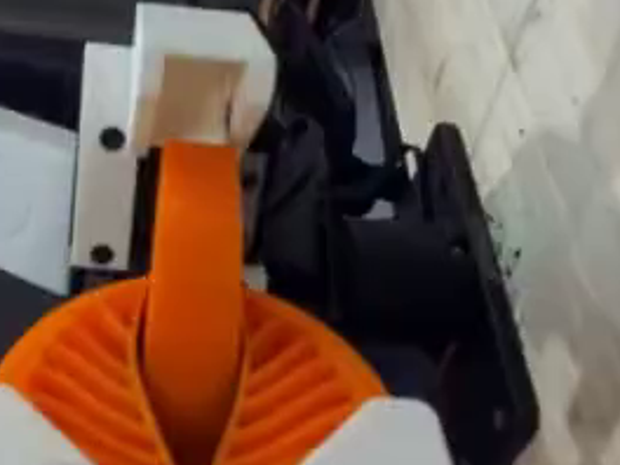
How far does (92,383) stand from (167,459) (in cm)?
2.2

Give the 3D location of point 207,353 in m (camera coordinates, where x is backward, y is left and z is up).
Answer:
(-0.167, 0.020, -0.024)

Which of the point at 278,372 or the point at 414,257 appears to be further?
the point at 414,257

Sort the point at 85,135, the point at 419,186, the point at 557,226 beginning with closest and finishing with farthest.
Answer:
1. the point at 85,135
2. the point at 557,226
3. the point at 419,186

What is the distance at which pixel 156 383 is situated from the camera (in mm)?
164

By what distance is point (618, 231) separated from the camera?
1.132 feet

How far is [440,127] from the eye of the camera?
514 millimetres

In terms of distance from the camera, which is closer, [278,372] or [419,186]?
[278,372]

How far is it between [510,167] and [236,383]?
0.998 feet

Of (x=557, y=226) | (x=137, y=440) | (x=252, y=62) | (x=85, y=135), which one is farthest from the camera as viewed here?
(x=557, y=226)

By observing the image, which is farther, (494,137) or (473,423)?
(494,137)

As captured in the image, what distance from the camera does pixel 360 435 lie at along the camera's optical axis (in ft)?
0.501

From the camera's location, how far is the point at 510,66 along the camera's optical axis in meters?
0.459

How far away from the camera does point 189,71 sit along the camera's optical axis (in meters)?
0.211

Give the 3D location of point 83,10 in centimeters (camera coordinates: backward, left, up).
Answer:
(-376.1, 101.2, 99.6)

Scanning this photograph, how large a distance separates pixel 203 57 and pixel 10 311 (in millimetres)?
2669

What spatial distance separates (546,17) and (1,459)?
359mm

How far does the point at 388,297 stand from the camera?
432mm

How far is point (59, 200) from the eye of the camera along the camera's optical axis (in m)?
0.293

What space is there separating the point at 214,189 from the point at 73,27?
153.16 inches

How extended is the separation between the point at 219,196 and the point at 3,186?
5.81 inches

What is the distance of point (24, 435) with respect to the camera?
0.462ft

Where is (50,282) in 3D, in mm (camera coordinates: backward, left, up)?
(-303, 94, -18)
